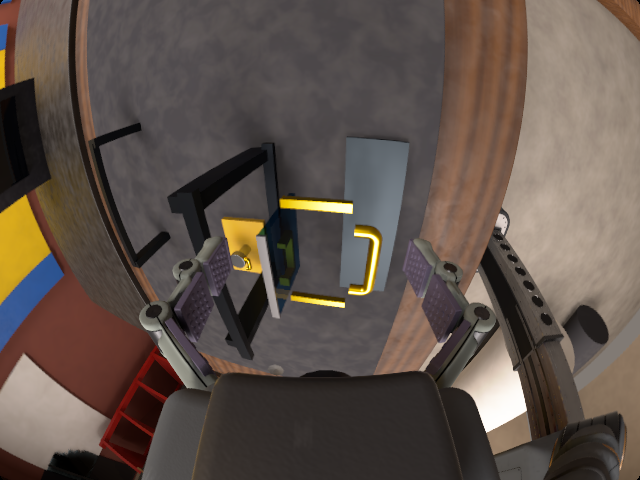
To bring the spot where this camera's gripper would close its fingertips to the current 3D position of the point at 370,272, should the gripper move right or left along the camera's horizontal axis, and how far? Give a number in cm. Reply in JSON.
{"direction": "right", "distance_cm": 7.4}

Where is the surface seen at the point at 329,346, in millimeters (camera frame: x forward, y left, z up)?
(699, -30, -333)

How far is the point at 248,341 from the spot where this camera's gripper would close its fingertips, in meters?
0.282

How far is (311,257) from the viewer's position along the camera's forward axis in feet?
1.678

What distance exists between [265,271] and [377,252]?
15.2 cm

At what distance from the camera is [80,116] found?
415mm

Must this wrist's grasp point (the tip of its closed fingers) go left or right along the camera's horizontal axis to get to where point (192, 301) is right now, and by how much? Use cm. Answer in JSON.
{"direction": "left", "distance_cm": 5.4}

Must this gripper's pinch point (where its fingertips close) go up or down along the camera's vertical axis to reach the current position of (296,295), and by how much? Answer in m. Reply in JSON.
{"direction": "down", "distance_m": 0.089}

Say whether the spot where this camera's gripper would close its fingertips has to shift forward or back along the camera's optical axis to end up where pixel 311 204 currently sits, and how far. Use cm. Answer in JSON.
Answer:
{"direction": "forward", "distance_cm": 16.2}

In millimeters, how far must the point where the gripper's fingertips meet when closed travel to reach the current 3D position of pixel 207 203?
163

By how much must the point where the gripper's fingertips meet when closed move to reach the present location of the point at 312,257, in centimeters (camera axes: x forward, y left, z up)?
(37.1, 1.5, -3.0)

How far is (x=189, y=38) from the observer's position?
0.939 ft

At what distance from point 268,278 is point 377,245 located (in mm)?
151

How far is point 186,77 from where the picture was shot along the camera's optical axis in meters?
0.333

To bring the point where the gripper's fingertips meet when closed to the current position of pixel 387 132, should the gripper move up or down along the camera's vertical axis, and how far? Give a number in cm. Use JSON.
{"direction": "up", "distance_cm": 17.8}

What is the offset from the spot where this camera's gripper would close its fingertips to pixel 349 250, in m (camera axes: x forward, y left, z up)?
(0.331, -0.059, -0.013)

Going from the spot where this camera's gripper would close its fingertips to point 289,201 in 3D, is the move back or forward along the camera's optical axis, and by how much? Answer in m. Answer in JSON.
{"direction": "forward", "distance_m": 0.166}

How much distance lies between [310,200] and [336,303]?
7.40 inches

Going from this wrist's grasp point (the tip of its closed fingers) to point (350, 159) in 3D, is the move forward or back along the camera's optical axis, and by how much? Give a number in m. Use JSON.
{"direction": "forward", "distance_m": 0.231}

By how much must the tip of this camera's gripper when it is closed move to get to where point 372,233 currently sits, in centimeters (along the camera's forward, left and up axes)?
(16.7, -6.9, 1.6)
